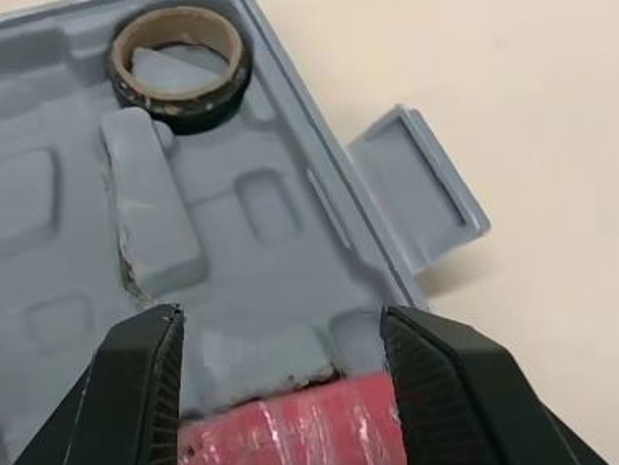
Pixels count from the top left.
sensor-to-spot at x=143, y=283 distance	153 millimeters.
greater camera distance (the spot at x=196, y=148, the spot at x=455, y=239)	The spot at x=196, y=148.
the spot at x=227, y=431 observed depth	133 millimeters.
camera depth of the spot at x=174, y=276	156 millimeters.
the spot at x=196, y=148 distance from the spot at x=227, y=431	82 millimeters.
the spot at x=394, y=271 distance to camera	156 millimeters.
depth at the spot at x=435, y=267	179 millimeters.
